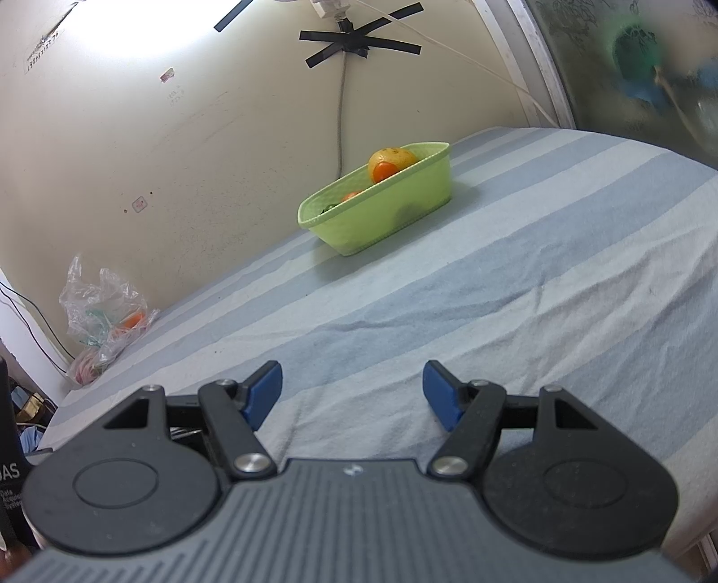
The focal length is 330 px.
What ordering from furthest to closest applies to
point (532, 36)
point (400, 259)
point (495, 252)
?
1. point (532, 36)
2. point (400, 259)
3. point (495, 252)

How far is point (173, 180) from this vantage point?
0.536 metres

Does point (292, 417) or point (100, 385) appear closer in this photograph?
point (292, 417)

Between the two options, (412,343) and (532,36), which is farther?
(532,36)

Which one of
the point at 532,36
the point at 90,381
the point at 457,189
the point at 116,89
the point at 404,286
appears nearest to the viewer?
the point at 404,286

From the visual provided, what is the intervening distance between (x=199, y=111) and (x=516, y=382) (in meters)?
0.600

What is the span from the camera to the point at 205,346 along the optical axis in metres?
0.341

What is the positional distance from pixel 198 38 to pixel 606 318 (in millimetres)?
661

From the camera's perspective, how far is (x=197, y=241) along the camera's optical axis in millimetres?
594

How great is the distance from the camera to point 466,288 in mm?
199

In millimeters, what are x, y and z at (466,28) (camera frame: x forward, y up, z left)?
(439, 464, -207)

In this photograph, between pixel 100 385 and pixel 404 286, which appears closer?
pixel 404 286

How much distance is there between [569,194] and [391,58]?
0.416 meters

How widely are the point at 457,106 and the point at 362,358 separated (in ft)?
1.688

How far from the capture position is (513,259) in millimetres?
195

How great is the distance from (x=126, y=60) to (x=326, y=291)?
0.597 m

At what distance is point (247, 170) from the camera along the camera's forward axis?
0.542 metres

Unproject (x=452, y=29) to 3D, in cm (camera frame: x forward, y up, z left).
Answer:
(44.0, 45.7, -18.0)

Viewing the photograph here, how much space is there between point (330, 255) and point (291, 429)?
0.701ft

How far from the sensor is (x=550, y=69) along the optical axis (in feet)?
1.325

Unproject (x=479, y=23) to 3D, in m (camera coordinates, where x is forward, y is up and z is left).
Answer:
(0.433, 0.482, -0.236)

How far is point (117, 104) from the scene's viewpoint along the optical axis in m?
0.448

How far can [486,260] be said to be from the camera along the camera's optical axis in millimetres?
210
